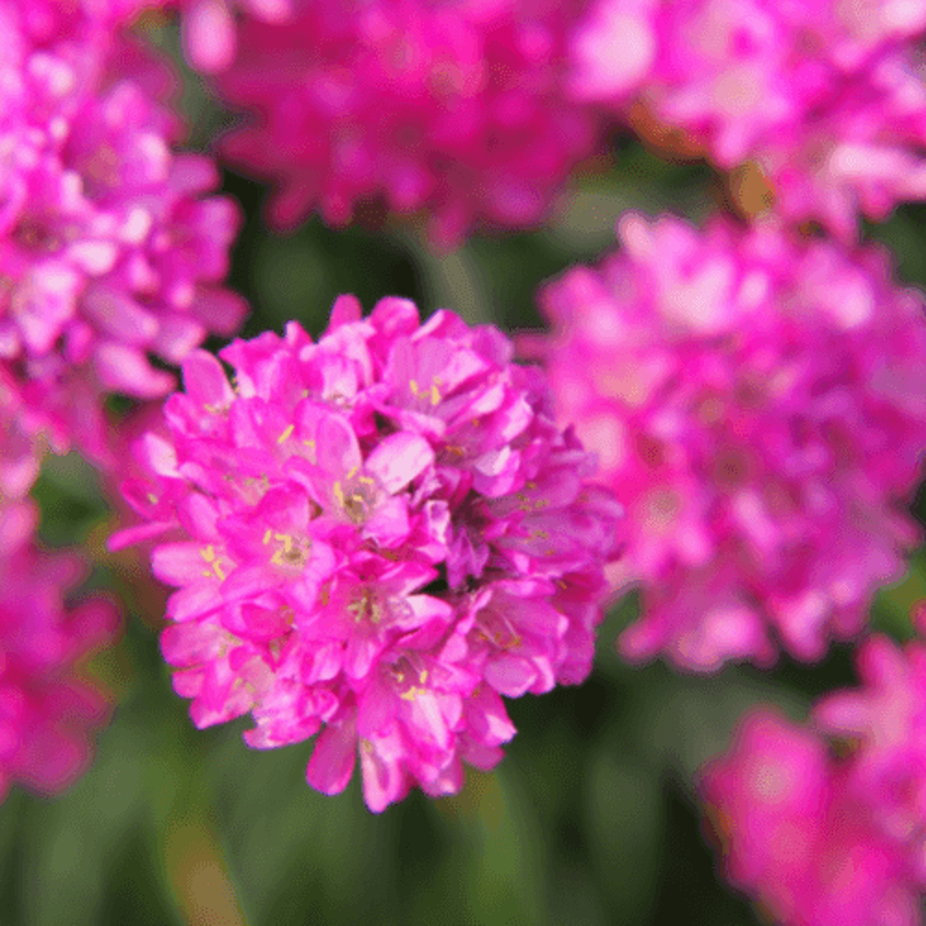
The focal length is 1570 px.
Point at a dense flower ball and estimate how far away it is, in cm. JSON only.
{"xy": [375, 545], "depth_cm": 7.6}
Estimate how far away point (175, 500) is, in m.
0.080
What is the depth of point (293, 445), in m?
0.077
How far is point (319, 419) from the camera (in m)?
0.075
